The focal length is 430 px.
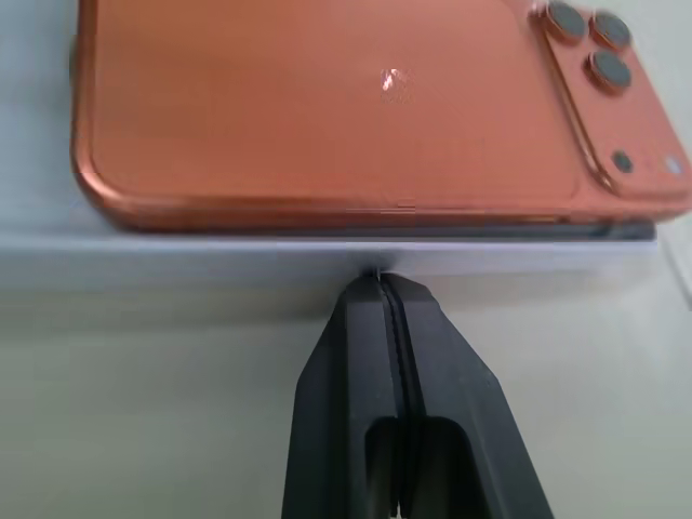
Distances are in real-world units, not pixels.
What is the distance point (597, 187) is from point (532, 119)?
2.4 cm

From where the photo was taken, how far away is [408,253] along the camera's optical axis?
0.305 ft

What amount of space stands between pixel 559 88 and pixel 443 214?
0.217 ft

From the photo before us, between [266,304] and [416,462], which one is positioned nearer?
[416,462]

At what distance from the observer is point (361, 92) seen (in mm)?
94

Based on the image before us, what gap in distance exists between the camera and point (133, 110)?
0.242 ft

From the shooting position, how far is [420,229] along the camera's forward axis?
0.091m

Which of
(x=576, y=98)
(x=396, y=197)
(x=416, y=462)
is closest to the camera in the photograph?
(x=416, y=462)

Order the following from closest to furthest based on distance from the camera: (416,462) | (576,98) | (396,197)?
(416,462), (396,197), (576,98)

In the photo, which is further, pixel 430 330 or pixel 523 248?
pixel 523 248

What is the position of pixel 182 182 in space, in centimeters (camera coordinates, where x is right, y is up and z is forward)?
(-2.6, 1.3, 7.1)

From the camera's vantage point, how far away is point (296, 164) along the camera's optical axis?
0.080 m

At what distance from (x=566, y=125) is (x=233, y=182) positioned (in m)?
0.093

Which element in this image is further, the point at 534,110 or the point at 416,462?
the point at 534,110

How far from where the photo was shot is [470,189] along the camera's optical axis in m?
0.093

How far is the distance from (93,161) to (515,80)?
0.106 meters

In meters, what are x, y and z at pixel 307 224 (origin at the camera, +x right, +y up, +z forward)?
(-0.006, 0.007, 0.081)

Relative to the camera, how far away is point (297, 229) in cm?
8.2

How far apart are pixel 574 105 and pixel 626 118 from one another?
0.017 meters

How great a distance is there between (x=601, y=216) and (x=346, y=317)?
0.079m

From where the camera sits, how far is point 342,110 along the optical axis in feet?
0.295

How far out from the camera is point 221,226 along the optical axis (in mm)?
76

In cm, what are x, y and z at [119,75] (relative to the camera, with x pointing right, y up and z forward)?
(-3.9, 3.3, 7.5)
